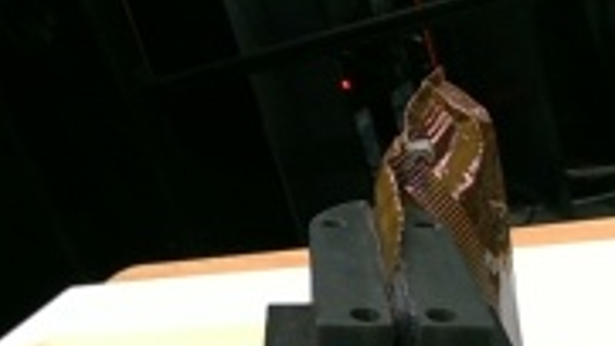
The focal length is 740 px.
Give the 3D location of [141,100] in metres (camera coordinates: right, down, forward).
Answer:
(-0.379, -0.163, 1.703)

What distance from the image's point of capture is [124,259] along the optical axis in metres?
1.69

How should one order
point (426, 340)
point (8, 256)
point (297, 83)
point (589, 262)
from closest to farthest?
point (426, 340), point (589, 262), point (8, 256), point (297, 83)

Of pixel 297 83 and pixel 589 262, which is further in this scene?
pixel 297 83

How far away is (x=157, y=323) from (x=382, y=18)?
32.93 inches

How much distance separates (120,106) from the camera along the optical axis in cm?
172.3

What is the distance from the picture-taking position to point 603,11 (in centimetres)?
202.8

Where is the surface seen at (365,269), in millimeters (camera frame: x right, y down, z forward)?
(7, 12, 92)

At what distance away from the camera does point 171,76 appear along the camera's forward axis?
1.67 metres

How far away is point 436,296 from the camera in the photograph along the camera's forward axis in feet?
0.28

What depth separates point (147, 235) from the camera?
5.768 ft

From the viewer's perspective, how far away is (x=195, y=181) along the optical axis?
1.80m

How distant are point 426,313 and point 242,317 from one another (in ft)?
1.71

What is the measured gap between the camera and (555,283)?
0.47 meters

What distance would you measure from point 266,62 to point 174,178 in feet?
1.32

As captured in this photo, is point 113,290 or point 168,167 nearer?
point 113,290

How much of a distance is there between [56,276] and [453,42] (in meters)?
1.26
